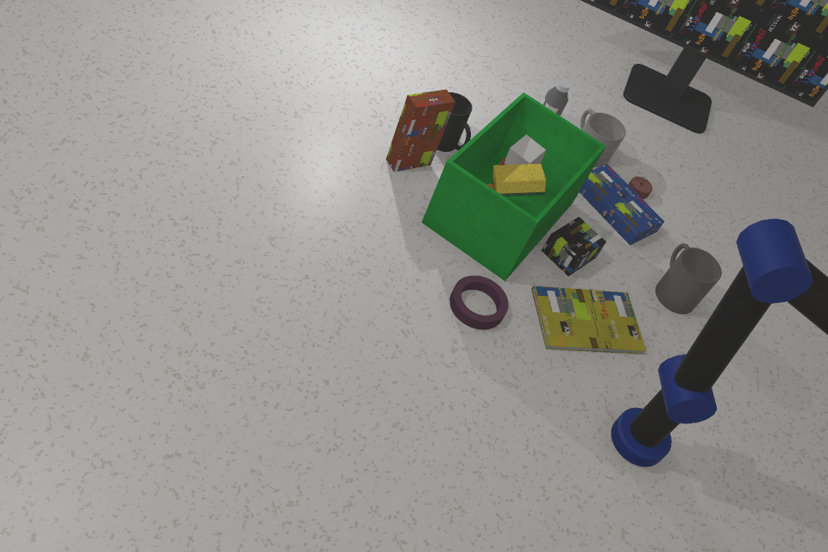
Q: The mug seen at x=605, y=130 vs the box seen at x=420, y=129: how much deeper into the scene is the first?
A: About 0.28 meters.
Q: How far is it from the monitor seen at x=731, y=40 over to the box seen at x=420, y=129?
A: About 0.84 meters.
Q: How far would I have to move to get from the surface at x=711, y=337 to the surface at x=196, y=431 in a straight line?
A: About 0.77 meters.
